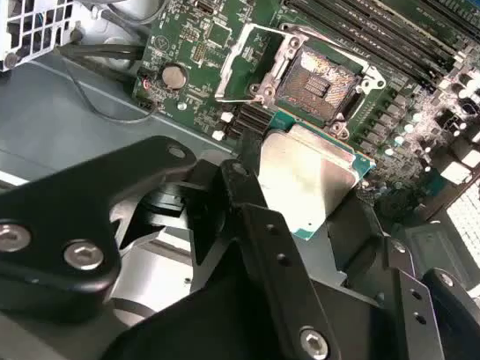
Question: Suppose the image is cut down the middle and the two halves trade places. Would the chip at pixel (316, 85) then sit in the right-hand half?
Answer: No.

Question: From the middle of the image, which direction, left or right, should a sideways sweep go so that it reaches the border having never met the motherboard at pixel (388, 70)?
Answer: Left.

